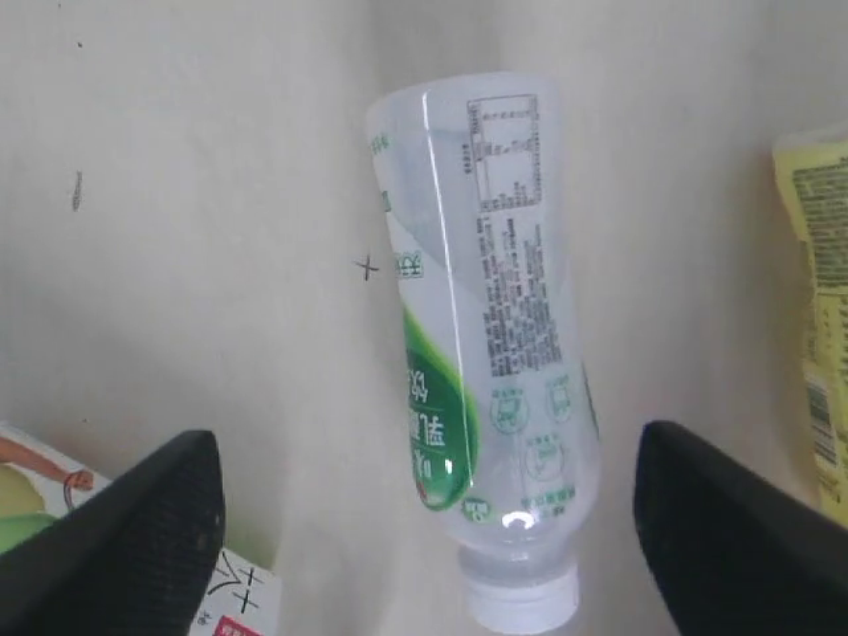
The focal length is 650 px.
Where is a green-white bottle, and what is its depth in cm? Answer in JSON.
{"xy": [485, 333], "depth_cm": 18.7}
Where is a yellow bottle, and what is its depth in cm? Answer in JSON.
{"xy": [824, 370], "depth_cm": 24.5}
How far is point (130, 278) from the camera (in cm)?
24.5
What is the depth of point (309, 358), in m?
0.26
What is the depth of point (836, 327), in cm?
23.6
